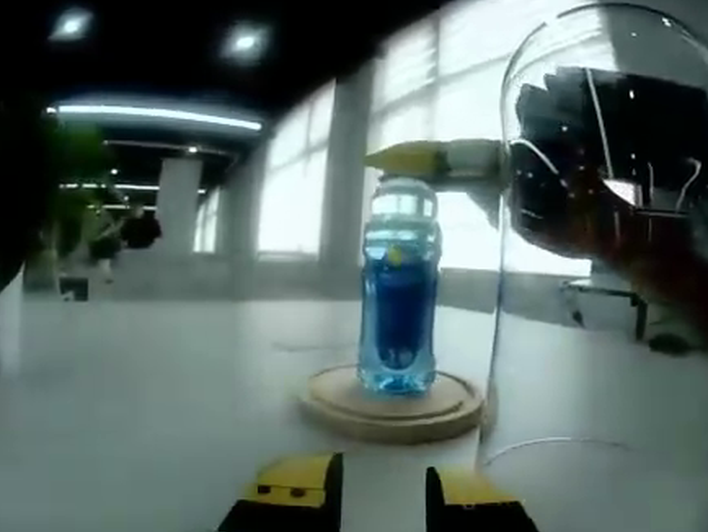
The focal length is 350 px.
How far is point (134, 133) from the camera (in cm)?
293.9
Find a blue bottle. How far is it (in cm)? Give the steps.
Position in the image: (400, 234)
Edge pixels: (362, 285), (436, 287)
Span in the image = sqrt((436 - 362)^2 + (287 - 285)^2) = 74 px
Real span: about 6.1 cm
Depth = focal length * real span / span in the image = 350 * 6.1 / 74 = 28.9 cm
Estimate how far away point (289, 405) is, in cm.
28.5
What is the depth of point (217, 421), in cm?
23.0
